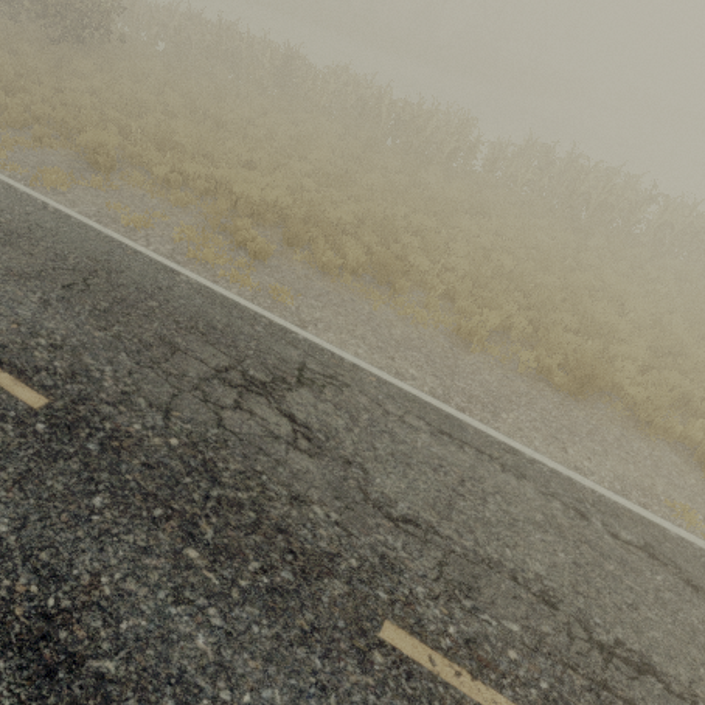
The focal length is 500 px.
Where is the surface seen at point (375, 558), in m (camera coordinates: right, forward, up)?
(0.21, 4.73, -2.03)

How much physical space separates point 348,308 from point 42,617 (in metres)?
6.76

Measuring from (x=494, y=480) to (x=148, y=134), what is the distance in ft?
38.3

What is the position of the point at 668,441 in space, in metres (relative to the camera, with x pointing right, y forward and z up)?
(5.10, 8.67, -1.53)

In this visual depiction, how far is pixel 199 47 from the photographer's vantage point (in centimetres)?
2073

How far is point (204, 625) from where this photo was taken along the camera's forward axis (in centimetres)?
370

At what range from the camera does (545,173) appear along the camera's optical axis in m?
18.2

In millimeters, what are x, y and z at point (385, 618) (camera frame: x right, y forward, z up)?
(288, 4248, -2385)

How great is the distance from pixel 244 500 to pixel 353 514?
115cm

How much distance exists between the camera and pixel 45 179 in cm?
929

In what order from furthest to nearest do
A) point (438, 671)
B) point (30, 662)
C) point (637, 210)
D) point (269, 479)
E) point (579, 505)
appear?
point (637, 210)
point (579, 505)
point (269, 479)
point (438, 671)
point (30, 662)

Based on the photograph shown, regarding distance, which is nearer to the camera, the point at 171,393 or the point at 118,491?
the point at 118,491

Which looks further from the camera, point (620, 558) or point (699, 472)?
point (699, 472)

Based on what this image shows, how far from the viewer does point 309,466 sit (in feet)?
17.8

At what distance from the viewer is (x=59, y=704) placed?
9.79 feet

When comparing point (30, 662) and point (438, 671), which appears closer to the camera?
point (30, 662)

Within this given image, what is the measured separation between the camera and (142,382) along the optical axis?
223 inches

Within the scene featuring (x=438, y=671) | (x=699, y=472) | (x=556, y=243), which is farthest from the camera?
(x=556, y=243)
